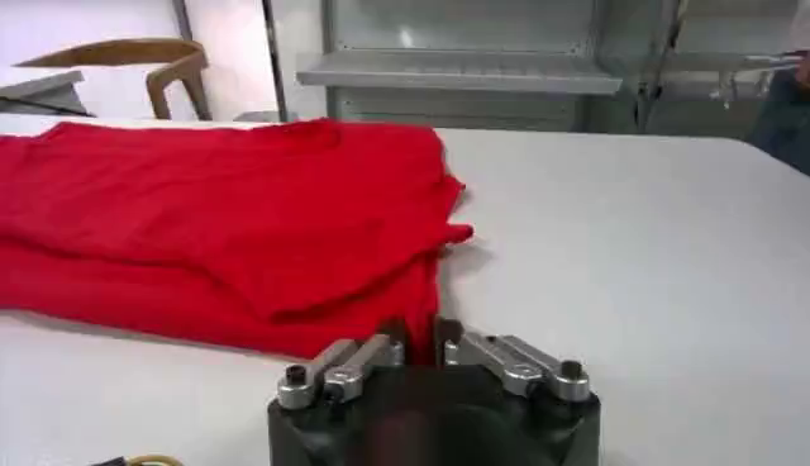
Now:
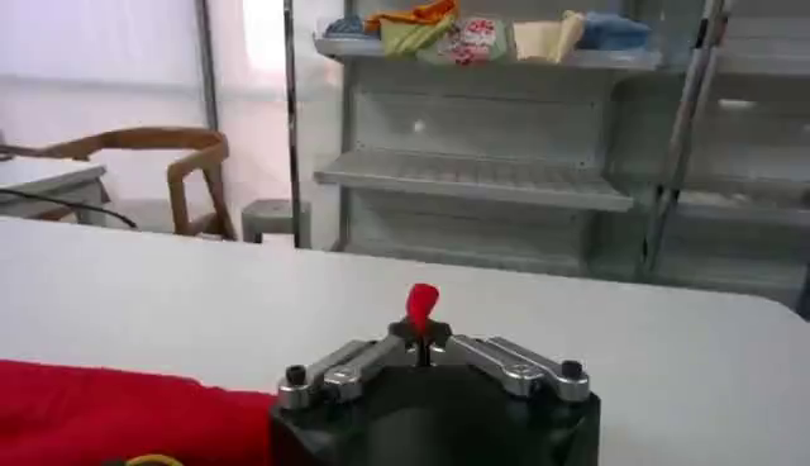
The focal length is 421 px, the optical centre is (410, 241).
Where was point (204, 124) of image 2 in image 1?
[178, 35]
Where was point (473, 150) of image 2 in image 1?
[461, 43]
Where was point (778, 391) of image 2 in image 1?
[721, 199]
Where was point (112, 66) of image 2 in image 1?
out of view
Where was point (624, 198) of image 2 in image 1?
[613, 79]
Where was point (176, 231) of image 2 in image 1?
hidden
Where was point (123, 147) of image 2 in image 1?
[97, 63]
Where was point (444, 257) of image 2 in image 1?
hidden
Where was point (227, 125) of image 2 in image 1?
[202, 35]
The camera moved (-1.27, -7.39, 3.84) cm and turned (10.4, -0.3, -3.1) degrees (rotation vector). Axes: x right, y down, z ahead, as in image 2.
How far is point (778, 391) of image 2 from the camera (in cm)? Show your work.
Match in image 1: (721, 199)
Lens distortion: small
Corrected for the turn = (721, 199) rotated by (-10.4, 0.3, 3.1) degrees = (725, 293)
Shift in y = 293 − 391 = -98 px
Pixels from centre = 293 − 241 = 52 px
Depth = (focal length × move down − pixels from centre × move ahead) ÷ shift = (421 × (-7.39) − 52 × 3.84) ÷ (-98) = (-3111.19 − 199.68) ÷ (-98) = -3310.87 ÷ (-98) = 33.8 cm
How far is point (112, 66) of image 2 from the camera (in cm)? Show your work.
Match in image 1: out of view, so can't triangulate
Depth ≈ 187.3 cm
